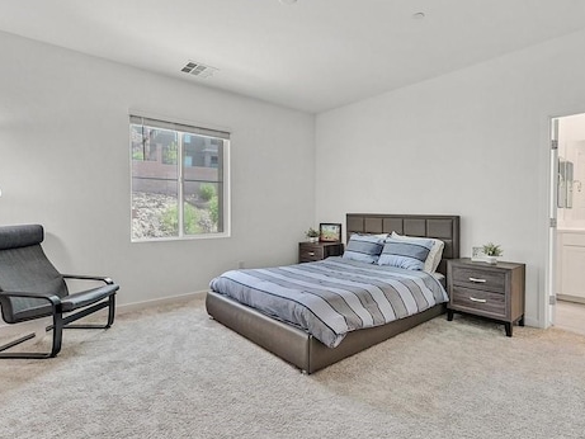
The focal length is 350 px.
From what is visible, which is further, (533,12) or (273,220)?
(273,220)

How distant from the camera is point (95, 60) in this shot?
4.07m

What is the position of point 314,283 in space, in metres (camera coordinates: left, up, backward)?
(-0.21, -0.59, -3.21)

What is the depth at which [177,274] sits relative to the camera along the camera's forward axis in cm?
467

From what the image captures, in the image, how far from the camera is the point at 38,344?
3334 millimetres

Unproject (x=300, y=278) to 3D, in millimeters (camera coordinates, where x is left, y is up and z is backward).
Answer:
(-93, -579, -3457)

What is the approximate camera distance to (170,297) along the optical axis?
4597mm

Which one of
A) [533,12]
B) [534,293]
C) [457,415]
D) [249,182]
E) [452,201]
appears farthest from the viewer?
[249,182]

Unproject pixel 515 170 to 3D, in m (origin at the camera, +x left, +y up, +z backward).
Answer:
(-2.37, 0.52, -3.44)

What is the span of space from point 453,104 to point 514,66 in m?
0.73

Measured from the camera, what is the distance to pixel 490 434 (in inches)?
68.9

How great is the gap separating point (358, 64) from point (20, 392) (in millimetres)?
4094

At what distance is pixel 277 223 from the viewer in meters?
5.59

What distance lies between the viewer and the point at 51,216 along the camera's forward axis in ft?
12.7

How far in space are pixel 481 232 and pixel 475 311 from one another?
0.93 m

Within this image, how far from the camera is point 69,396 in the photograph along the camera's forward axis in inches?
94.6

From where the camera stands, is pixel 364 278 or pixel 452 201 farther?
pixel 452 201

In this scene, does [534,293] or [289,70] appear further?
[289,70]

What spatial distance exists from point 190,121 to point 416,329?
12.2 ft

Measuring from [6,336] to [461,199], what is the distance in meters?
4.84

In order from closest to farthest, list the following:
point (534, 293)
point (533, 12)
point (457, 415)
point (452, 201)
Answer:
1. point (457, 415)
2. point (533, 12)
3. point (534, 293)
4. point (452, 201)

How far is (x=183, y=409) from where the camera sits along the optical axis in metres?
2.19

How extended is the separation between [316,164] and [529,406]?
4.67 meters
